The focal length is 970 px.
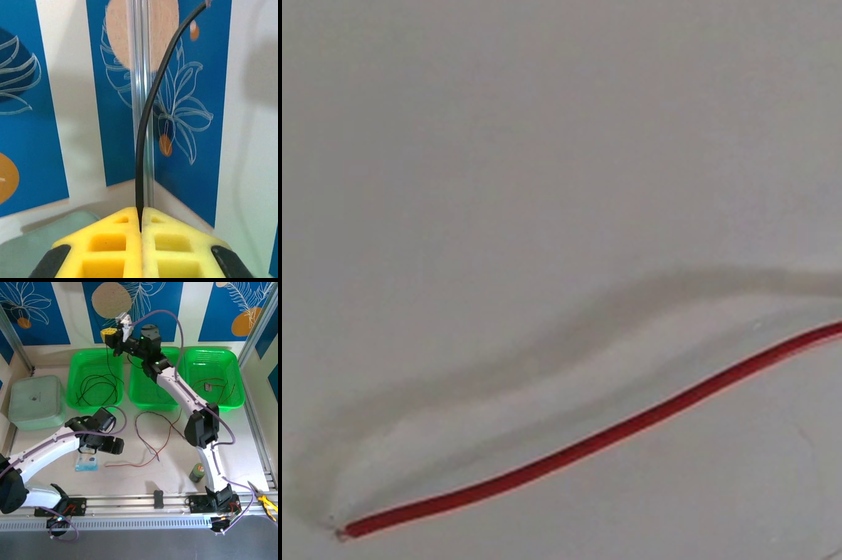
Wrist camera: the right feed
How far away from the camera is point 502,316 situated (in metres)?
0.20

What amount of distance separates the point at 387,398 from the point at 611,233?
5.7 cm

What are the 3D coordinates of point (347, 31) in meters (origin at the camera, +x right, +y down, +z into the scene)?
(-0.040, -0.047, 0.176)

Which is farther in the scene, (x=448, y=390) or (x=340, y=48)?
(x=448, y=390)

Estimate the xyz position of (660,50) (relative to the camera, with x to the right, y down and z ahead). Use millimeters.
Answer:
(19, -46, 192)

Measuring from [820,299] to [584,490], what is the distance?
65 millimetres

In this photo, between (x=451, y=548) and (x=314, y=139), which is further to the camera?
(x=451, y=548)

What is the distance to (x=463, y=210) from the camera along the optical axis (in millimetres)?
191

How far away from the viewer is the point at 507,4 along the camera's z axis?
0.18 meters

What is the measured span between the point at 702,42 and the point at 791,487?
0.330 feet

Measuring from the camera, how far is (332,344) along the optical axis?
192mm

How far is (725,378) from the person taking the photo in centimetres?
21.5

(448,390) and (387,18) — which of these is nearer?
(387,18)

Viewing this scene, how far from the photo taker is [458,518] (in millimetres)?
209

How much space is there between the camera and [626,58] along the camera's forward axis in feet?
0.62

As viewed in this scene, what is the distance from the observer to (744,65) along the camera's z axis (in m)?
0.20

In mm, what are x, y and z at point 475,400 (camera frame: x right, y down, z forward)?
(-18, 25, 202)

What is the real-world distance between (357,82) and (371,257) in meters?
0.03

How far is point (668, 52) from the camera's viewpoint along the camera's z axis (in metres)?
0.19

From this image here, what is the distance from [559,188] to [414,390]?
5.0cm
